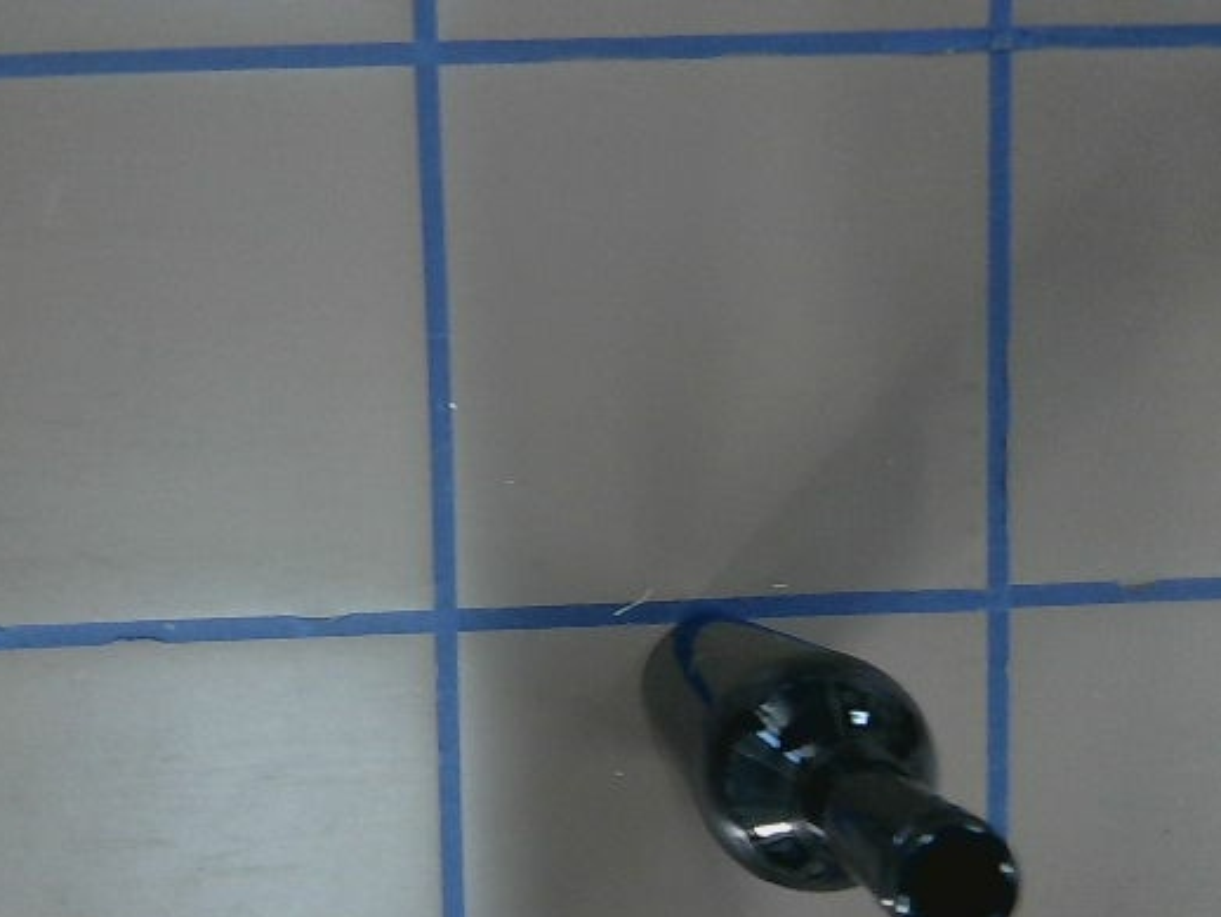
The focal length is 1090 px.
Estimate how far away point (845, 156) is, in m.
0.464
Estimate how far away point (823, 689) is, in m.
0.323
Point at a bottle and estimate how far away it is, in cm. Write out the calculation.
Pixel: (804, 748)
Edge pixels: (726, 850), (922, 722)
Apparent span = sqrt((922 - 726)^2 + (850 - 722)^2) = 234 px
Physical span ≈ 6.9 cm
Depth = focal length * physical span / apparent span = 1090 * 6.9 / 234 = 32.1 cm
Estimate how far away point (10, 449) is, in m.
0.462
